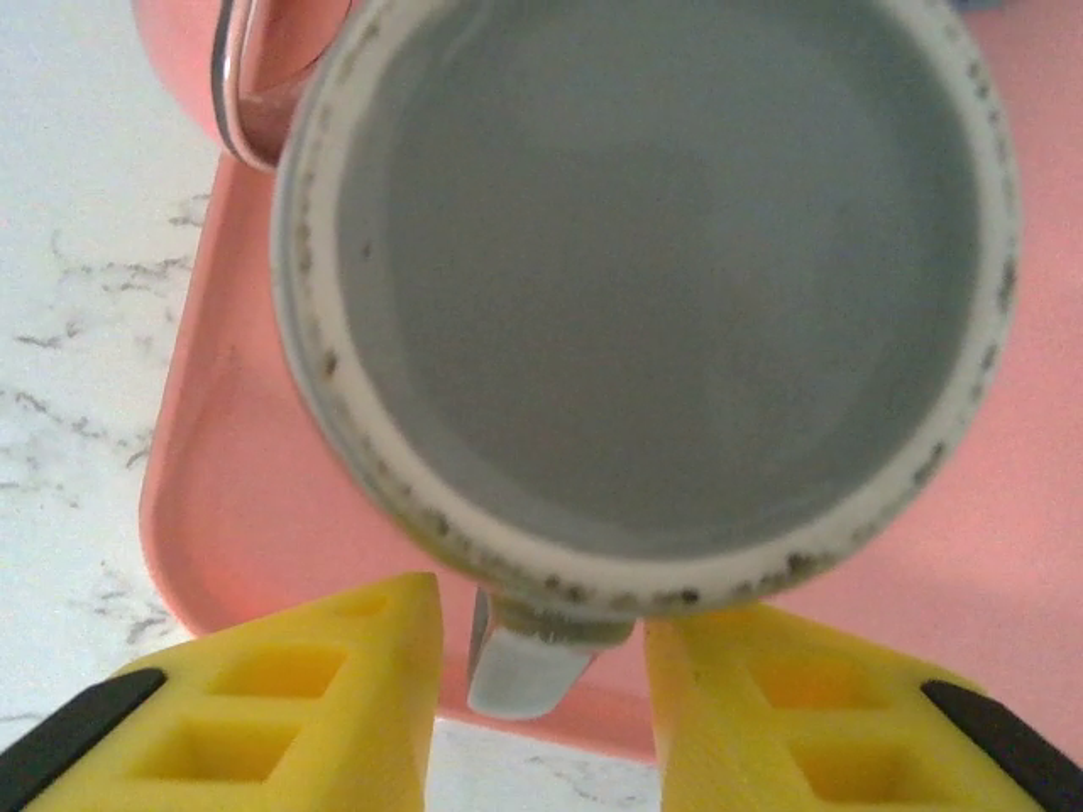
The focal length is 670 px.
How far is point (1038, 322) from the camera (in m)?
0.155
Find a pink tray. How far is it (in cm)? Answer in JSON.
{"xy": [258, 525], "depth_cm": 14.6}
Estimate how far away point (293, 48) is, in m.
0.133
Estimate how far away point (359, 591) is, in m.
0.083
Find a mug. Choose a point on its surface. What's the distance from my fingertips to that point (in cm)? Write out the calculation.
Where the fingertips would meet: pixel (545, 609), depth: about 9.5 cm
Mug: pixel (645, 278), depth: about 5.6 cm
Forward = object depth - fingertip depth = 5.6 - 9.5 = -3.9 cm
Right of the fingertips: about 0.8 cm
Down from the fingertips: about -4.0 cm
Total distance = sqrt(forward^2 + right^2 + down^2) = sqrt((-3.9)^2 + 0.8^2 + (-4.0)^2) = 5.6 cm
